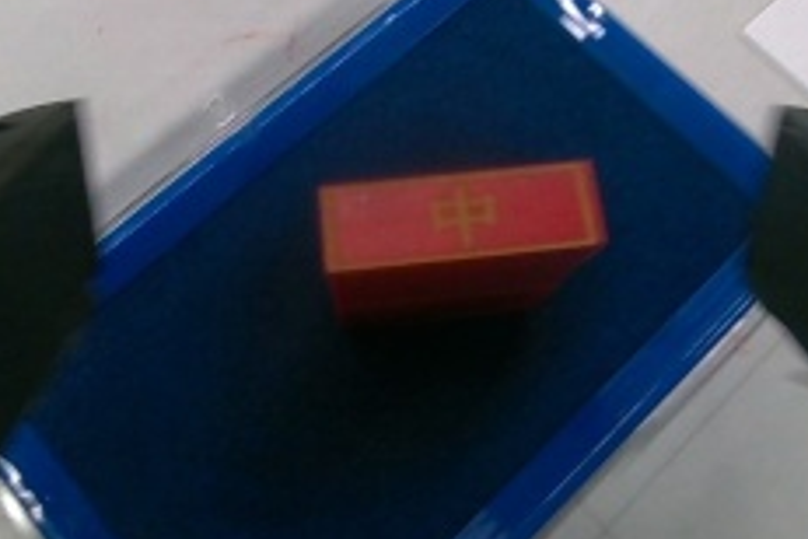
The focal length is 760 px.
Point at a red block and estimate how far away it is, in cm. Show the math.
Location: (459, 232)
Opposite edges: (319, 253), (605, 229)
Span in the image = √((605 - 319)² + (253 - 229)²) = 287 px
True span ≈ 3.4 cm
Depth = focal length · true span / span in the image = 760 · 3.4 / 287 = 9.0 cm
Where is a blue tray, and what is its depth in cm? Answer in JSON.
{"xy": [606, 407], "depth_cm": 12.1}
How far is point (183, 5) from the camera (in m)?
0.162
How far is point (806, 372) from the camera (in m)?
0.136
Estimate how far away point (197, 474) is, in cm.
12.0
